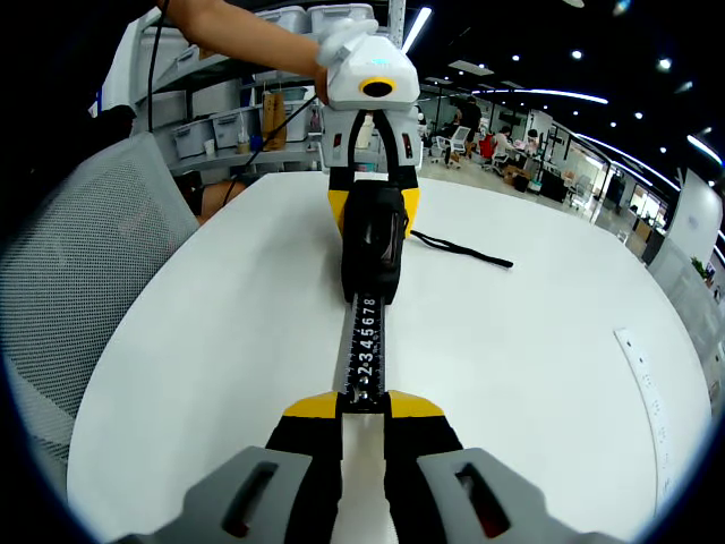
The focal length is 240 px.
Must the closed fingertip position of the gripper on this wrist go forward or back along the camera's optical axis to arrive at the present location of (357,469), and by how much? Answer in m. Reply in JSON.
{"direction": "back", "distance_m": 0.024}

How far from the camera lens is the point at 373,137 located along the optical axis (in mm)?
913

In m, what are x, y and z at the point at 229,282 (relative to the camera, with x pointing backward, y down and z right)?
(-0.207, 0.002, -0.133)

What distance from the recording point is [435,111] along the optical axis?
13.551 ft

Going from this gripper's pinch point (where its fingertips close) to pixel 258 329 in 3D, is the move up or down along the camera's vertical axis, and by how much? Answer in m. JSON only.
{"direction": "up", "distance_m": 0.024}

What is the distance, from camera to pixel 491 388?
14.3 cm

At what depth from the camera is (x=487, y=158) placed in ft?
13.202

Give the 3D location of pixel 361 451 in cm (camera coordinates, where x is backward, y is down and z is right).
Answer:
(-11.1, 9.6, -0.3)

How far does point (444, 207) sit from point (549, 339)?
275 millimetres

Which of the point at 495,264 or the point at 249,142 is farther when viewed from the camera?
the point at 249,142

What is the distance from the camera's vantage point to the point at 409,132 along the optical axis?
0.192 meters

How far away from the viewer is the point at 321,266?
234mm

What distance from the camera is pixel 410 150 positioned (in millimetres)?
197

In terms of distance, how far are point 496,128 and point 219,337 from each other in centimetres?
638.7

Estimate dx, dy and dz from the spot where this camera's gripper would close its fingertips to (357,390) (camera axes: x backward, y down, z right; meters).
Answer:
(0.006, -0.003, -0.009)

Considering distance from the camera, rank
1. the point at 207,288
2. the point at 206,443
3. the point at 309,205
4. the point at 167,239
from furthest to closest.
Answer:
the point at 309,205
the point at 167,239
the point at 207,288
the point at 206,443

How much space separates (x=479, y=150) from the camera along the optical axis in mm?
4078

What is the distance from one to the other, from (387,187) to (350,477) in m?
0.193

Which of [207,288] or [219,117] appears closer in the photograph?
[207,288]

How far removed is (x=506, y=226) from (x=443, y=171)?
3644mm

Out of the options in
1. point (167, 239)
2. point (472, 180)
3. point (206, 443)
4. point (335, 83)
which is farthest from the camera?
point (472, 180)

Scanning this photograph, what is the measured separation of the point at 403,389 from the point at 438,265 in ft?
0.479

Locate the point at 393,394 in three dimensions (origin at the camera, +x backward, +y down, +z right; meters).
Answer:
(-0.101, 0.053, 0.013)

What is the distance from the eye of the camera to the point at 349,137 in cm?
18.9

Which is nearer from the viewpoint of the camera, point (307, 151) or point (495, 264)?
point (495, 264)

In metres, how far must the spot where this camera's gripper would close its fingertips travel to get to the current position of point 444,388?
0.053

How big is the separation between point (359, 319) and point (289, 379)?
0.063 m
